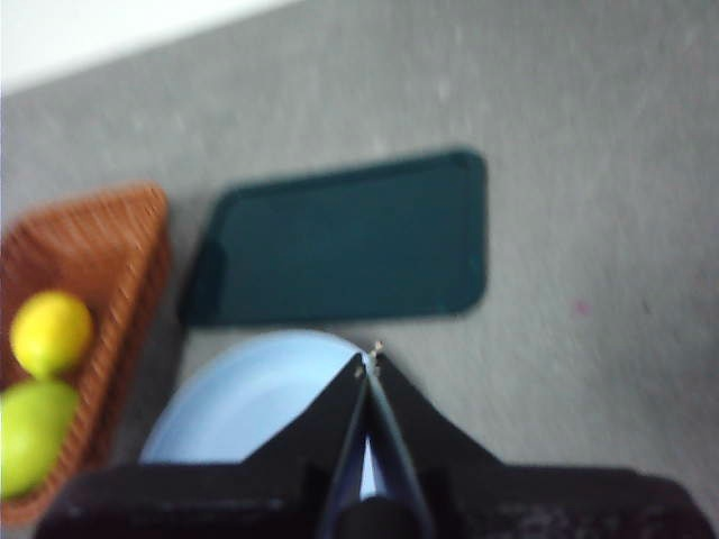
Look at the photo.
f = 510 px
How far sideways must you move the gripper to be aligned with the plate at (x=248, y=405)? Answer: Left 0.089 m.
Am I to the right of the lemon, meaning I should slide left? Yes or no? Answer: Yes.
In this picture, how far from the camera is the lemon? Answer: 0.399 m.
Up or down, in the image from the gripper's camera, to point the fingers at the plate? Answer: Down.
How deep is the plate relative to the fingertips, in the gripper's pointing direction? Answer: 0.208 m.
